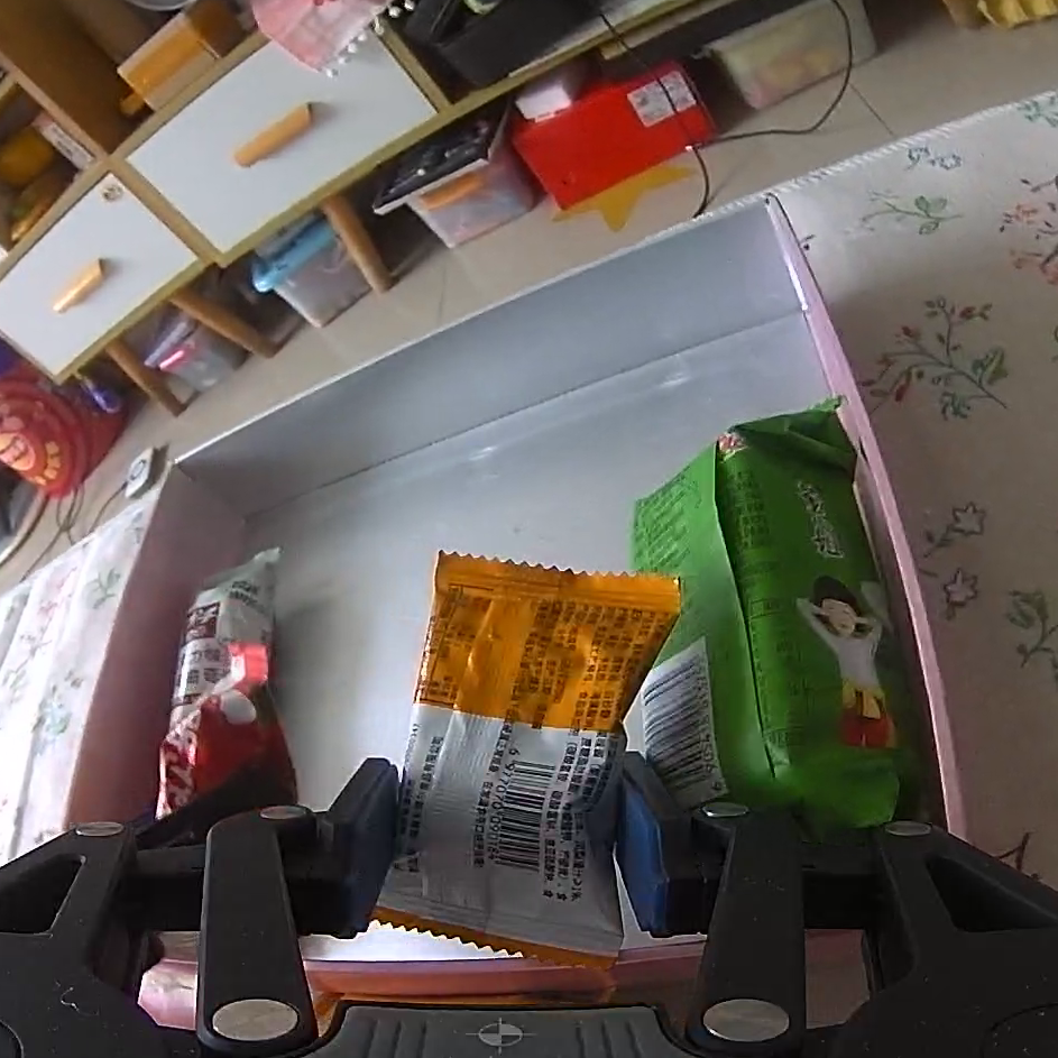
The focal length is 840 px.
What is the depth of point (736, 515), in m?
0.16
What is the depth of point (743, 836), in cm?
8.6
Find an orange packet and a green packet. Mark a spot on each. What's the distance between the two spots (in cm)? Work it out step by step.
Orange packet: pixel (535, 662), depth ≈ 13.2 cm
Green packet: pixel (779, 698), depth ≈ 13.8 cm
Offset across the image ≈ 4.3 cm
Depth offset = 13.8 - 13.2 = 0.6 cm
Total distance = sqrt(offset across the image^2 + depth offset^2) = sqrt(4.3^2 + 0.6^2) = 4.3 cm
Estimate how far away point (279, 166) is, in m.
0.94
